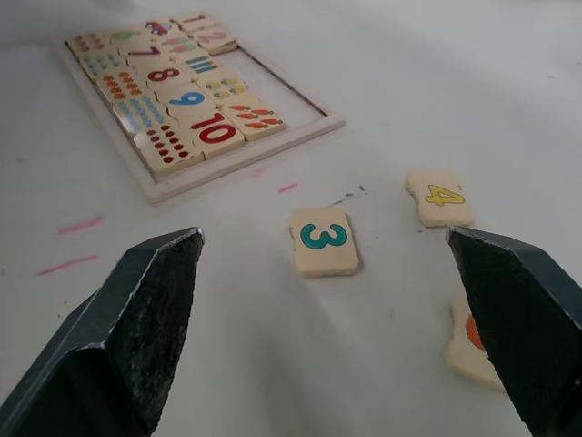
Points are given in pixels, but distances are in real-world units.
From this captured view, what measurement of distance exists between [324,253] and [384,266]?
0.028 meters

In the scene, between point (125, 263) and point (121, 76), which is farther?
point (121, 76)

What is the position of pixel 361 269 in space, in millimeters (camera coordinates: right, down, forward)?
(31, 24, 156)

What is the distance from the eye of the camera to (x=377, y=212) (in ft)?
0.587

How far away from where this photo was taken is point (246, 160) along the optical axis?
7.72 inches

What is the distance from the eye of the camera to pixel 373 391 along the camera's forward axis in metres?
0.124

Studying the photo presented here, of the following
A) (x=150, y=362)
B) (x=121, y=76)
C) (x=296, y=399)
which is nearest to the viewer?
(x=150, y=362)

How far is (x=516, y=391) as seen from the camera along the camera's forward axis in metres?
0.073

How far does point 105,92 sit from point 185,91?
0.051 m

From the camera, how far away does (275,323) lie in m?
0.138

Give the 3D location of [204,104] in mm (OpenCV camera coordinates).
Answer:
(-55, -71, 225)

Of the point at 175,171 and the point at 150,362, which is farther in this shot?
the point at 175,171

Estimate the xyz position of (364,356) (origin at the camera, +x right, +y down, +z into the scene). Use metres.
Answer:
(0.027, 0.052, 0.131)

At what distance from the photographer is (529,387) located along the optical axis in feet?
0.225

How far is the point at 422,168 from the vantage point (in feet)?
0.658

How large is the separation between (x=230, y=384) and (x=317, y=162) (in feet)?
0.406

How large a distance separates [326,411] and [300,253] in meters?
0.062

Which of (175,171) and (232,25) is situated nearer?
(175,171)

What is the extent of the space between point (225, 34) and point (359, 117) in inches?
5.65

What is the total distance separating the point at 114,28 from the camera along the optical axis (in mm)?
292

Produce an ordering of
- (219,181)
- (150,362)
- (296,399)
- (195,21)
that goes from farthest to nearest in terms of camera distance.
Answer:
1. (195,21)
2. (219,181)
3. (296,399)
4. (150,362)

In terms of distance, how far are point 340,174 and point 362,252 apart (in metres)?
0.052

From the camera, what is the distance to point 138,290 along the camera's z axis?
0.065 m
